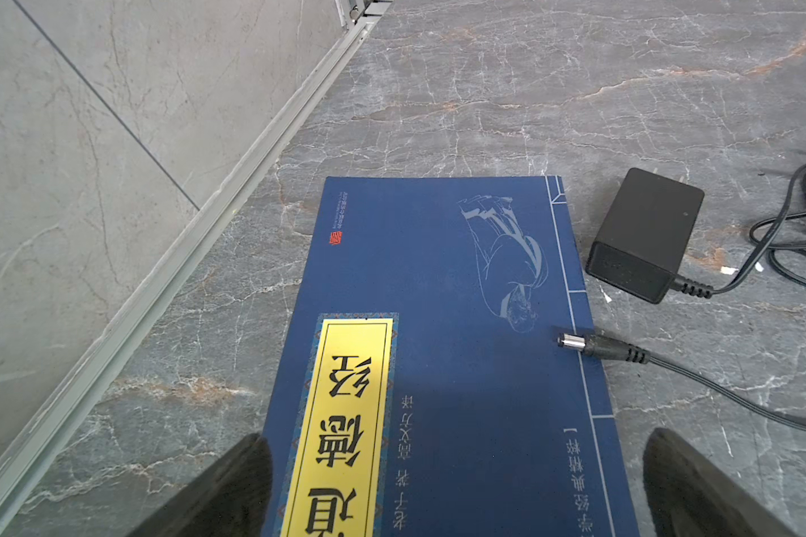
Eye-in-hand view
**If something were placed exactly halfway between the blue book at (445, 392) and the plug at (575, 344), would it appear to the left of the blue book at (445, 392)?**
no

**Is it false that the plug at (575, 344) sits right of the photo's centre?**
no

